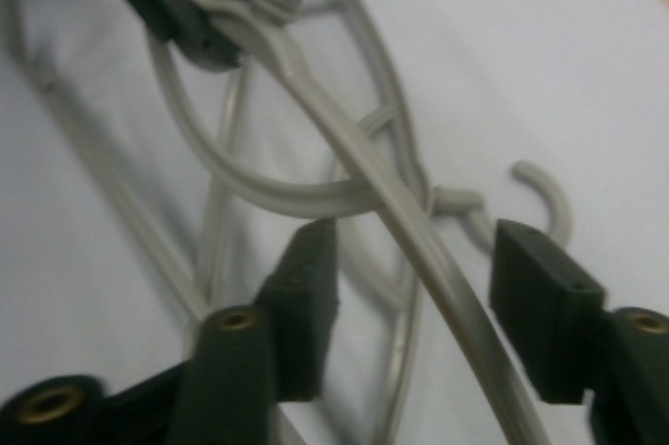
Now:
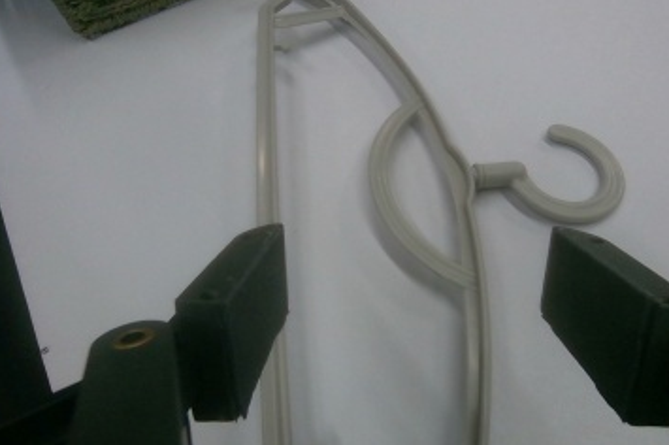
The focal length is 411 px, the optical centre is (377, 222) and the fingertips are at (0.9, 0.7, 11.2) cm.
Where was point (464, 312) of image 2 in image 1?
[395, 333]
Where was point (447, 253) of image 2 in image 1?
[391, 271]
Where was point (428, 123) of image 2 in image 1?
[402, 133]
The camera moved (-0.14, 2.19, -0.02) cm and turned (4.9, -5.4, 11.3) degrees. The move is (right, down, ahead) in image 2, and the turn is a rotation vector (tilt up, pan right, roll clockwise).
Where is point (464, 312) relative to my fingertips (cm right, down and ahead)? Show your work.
In image 1: (395, 333)
Lens distortion: small
Corrected for the turn = (395, 333) rotated by (-4.9, 5.4, -11.3) degrees = (461, 363)
Disparity in y = 363 - 312 = 51 px
Pixels from centre = 363 - 222 = 141 px
Depth = (focal length * move down - pixels from centre * move ahead) / disparity = (411 * 2.19 - 141 * (-0.02)) / 51 = (900.09 - (-2.82)) / 51 = 902.91 / 51 = 17.7 cm
Right of the camera = (x - centre x) * depth / focal length = (464 - 377) * 17.7 / 411 = 3.7 cm
Down from the camera = (y - centre y) * depth / focal length = (312 - 222) * 17.7 / 411 = 3.9 cm
Offset = (right, down, depth) - fingertips = (3.7, 3.9, 17.7) - (0.9, 0.7, 11.2) = (2.8, 3.2, 6.5) cm
Would the fingertips close on that exact spot? no
